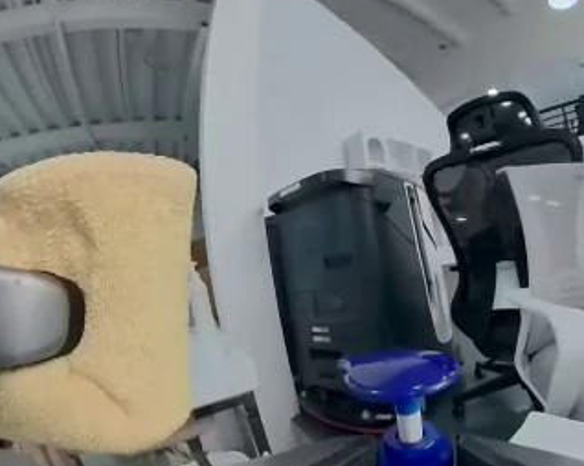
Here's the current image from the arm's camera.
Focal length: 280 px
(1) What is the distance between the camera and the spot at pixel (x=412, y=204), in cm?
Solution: 111.6
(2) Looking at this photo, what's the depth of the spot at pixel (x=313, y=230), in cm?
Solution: 111.0
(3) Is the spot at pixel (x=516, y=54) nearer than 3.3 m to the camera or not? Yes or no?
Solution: No.
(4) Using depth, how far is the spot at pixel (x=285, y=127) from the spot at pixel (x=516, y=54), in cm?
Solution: 547.9
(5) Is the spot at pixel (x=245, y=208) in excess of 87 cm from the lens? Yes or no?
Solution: Yes.
